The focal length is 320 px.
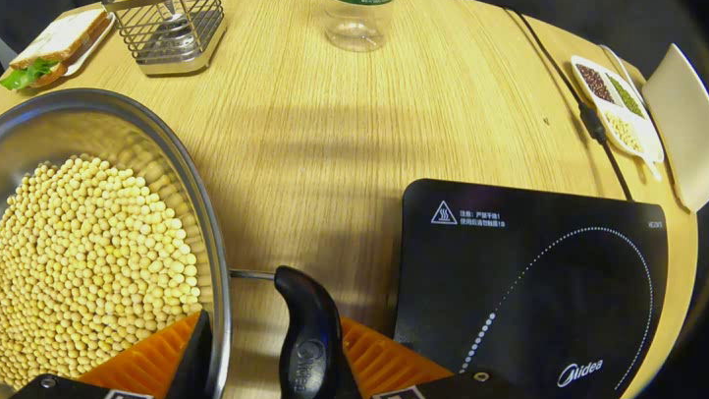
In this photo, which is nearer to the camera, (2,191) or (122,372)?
(122,372)

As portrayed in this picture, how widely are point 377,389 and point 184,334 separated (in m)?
0.084

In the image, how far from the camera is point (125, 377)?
7.3 centimetres

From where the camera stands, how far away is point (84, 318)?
0.455 ft

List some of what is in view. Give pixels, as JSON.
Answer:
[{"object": "wire basket", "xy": [169, 23]}]

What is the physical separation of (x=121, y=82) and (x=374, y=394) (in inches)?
16.01

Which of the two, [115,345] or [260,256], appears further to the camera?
[260,256]

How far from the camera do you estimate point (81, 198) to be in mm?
167

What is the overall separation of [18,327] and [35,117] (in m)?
0.188

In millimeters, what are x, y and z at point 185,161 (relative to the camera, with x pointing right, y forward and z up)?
(-74, 128, 20)

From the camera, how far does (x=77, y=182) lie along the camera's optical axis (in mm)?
167

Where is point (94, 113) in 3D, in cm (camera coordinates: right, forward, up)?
(-15.2, 14.3, 6.4)

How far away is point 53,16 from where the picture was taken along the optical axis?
36.9 centimetres

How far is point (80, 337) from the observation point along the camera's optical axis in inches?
5.22

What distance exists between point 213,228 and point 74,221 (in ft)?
0.456

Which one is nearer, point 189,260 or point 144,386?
point 144,386

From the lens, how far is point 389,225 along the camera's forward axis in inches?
9.33

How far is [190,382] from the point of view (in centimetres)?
8.6
